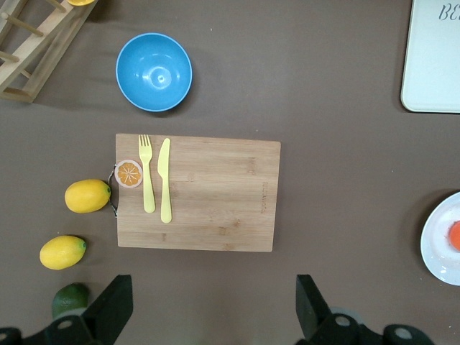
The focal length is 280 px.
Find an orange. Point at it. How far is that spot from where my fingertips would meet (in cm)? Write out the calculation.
Where the fingertips would meet: at (214, 280), depth ≈ 16.4 cm
Orange: at (128, 170), depth ≈ 55.6 cm
Forward = object depth − fingertip depth = 55.6 − 16.4 = 39.2 cm
Right of the fingertips ≈ -19.8 cm
Down from the fingertips ≈ -7.2 cm
Total distance = √(forward² + right² + down²) = √(39.2² + (-19.8)² + (-7.2)²) = 44.5 cm
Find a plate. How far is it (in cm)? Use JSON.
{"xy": [441, 258], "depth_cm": 63.0}
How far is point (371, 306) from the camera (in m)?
0.65
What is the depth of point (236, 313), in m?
0.64
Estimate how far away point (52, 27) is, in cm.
47.0
